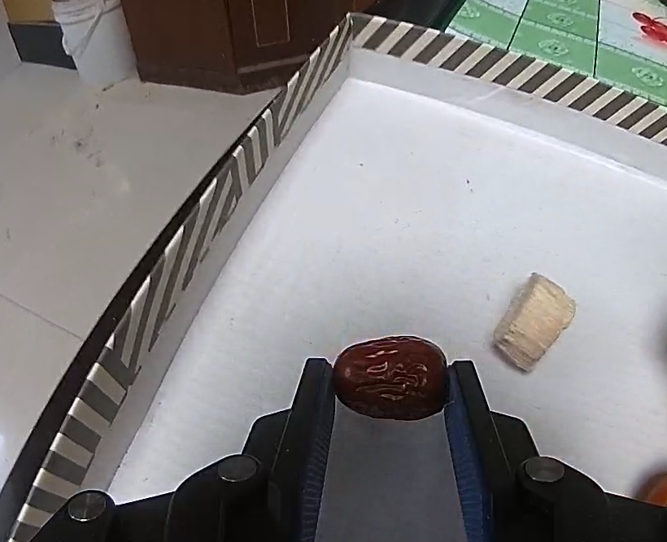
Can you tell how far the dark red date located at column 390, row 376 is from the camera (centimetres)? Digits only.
11.2
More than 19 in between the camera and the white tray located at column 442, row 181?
No.
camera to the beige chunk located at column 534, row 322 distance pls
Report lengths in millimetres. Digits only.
137
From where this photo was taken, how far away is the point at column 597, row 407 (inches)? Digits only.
5.7
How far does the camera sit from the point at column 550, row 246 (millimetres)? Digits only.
181
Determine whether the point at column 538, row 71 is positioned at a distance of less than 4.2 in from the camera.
No.
